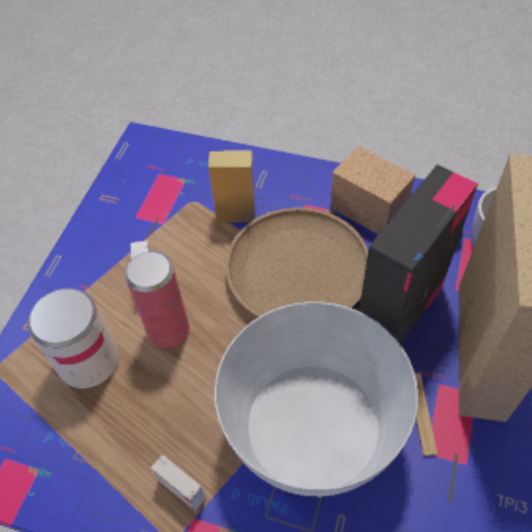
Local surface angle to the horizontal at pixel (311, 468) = 0°
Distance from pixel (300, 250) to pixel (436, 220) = 252 mm
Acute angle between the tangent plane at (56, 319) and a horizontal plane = 0°
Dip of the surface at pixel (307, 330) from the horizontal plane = 76°
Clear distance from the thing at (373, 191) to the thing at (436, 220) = 59 mm
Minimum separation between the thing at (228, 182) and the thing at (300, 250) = 11 mm
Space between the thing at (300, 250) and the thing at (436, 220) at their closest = 21 mm
